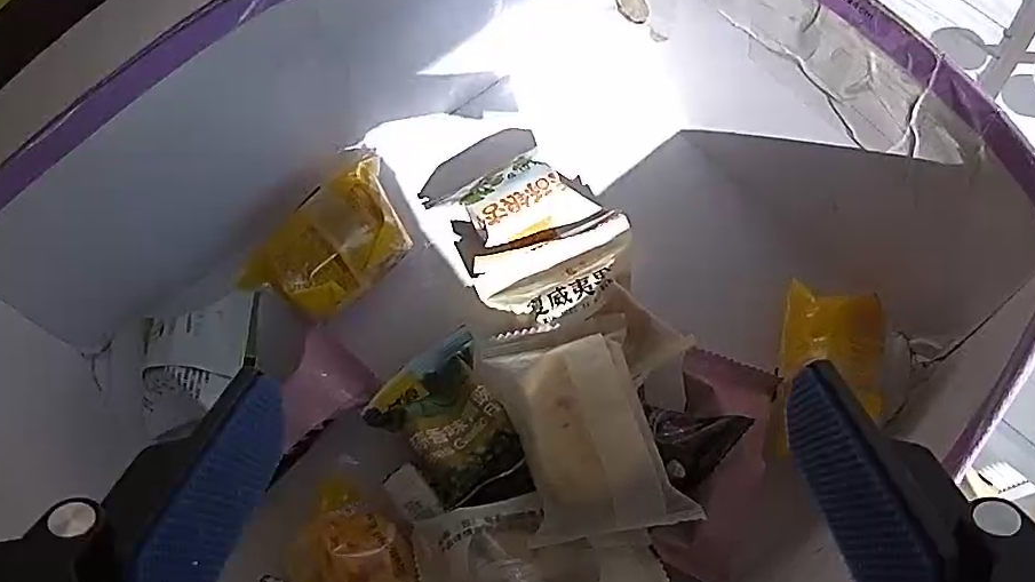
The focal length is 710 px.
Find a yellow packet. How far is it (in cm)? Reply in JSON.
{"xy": [341, 239], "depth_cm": 26.5}
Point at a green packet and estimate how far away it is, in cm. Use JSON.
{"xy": [455, 425], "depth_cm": 23.5}
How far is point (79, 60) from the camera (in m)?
0.18
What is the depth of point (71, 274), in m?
0.24
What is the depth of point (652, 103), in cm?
32.6
